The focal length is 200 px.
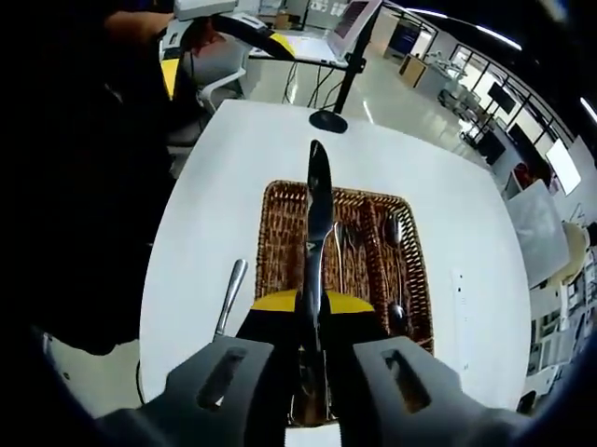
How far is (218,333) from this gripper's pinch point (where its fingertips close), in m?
0.186

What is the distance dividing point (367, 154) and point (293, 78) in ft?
8.589

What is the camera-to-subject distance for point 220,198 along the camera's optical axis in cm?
31.1

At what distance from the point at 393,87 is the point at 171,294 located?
14.514 feet

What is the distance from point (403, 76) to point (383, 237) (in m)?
5.426

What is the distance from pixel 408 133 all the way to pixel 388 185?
239.2 centimetres

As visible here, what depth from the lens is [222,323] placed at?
0.210 m

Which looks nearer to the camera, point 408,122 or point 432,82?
point 408,122

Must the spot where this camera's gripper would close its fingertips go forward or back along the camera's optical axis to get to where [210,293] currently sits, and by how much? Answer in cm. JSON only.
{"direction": "forward", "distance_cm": 10.2}

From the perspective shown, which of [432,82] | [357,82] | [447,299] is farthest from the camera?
[432,82]

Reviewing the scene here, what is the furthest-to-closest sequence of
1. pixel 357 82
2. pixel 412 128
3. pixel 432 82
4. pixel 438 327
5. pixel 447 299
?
pixel 432 82
pixel 357 82
pixel 412 128
pixel 447 299
pixel 438 327

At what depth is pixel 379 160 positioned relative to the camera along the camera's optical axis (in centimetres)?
45.5

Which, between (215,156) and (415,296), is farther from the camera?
(215,156)

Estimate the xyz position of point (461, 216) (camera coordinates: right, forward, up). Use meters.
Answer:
(0.423, 0.428, -0.024)

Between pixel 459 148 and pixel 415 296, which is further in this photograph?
pixel 459 148

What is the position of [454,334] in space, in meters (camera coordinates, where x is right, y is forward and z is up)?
(0.300, 0.256, -0.262)

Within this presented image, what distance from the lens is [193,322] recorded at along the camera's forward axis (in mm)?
198

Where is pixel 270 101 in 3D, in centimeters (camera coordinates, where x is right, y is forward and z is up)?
(-40.6, 189.6, 114.9)

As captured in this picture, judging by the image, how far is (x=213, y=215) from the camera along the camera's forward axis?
292 mm

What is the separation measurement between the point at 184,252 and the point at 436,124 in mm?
3924

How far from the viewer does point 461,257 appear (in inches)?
14.03

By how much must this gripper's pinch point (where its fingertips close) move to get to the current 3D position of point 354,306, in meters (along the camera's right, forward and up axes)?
(0.011, -0.041, 0.006)

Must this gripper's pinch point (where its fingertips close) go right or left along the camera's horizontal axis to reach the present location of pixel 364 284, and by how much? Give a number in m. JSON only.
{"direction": "right", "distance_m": 0.074}

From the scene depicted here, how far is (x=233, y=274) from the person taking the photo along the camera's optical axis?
0.253 m

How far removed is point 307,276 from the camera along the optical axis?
0.373 feet

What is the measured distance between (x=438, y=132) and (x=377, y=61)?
126.42 inches

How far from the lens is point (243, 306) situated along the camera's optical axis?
9.23 inches
